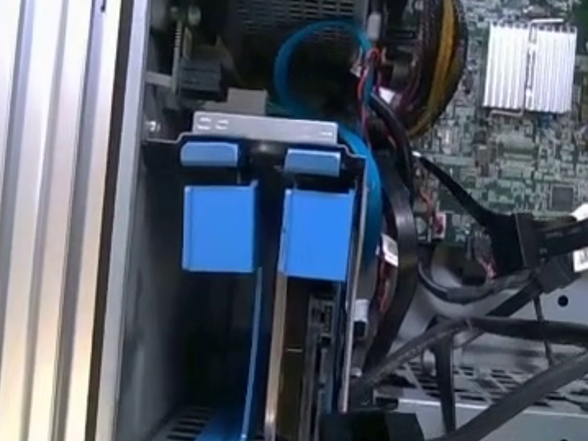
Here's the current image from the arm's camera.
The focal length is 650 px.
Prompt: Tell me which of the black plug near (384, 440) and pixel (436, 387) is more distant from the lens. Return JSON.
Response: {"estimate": "pixel (436, 387)"}

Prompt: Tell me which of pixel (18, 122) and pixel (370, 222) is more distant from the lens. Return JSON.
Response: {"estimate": "pixel (18, 122)"}

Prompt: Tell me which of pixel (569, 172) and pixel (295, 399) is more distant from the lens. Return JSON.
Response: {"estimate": "pixel (569, 172)"}

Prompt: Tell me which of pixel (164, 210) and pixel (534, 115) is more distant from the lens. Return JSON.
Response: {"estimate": "pixel (534, 115)"}

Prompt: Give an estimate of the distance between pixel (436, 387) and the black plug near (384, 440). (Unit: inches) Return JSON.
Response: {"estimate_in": 4.8}

